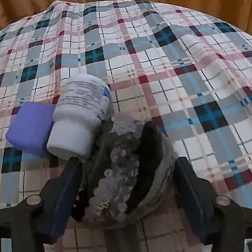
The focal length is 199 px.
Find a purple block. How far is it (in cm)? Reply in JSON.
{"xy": [31, 128], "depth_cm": 13.4}
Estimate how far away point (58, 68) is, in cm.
19.9
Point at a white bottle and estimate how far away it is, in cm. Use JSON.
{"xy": [80, 119], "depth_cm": 11.9}
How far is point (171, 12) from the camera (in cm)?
23.6
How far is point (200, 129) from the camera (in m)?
0.137
